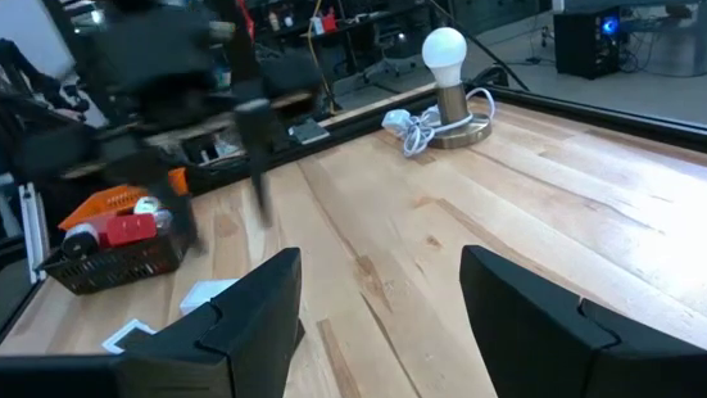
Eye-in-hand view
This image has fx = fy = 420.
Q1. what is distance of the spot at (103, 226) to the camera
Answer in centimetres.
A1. 47.0 cm

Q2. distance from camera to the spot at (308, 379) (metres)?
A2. 0.289 m

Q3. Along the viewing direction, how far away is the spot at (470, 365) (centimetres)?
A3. 26.4 cm

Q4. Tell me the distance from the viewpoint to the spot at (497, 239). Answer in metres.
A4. 0.373 m

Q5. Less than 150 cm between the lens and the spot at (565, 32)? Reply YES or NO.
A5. NO

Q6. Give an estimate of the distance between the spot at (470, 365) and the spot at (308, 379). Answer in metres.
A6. 0.109 m

